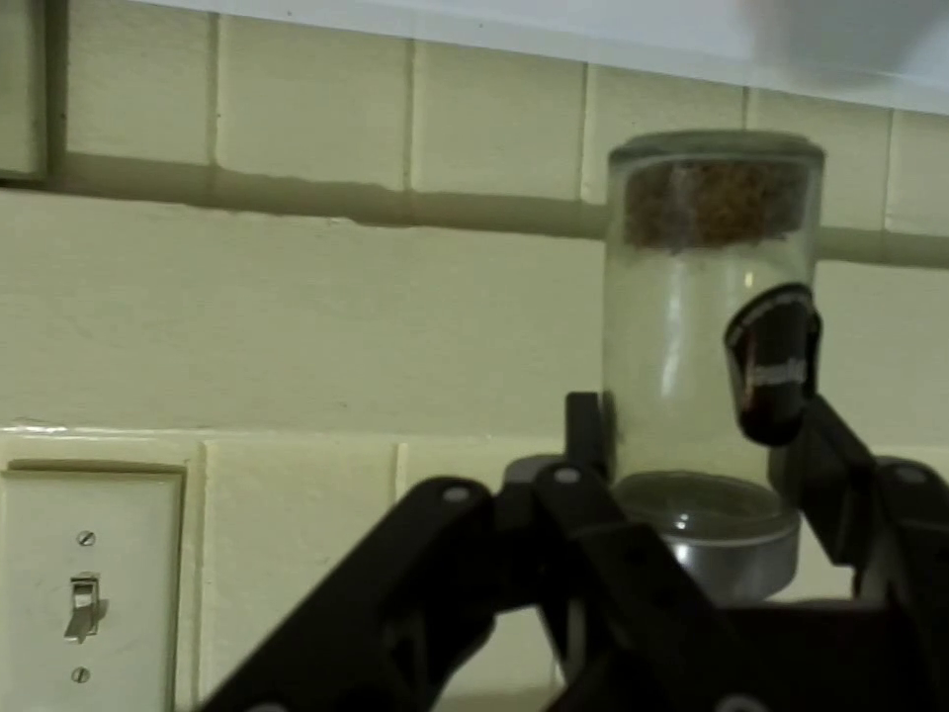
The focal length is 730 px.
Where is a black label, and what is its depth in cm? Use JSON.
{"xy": [774, 327], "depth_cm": 14.5}
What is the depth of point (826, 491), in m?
0.143
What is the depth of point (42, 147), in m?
0.298
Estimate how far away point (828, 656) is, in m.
0.087
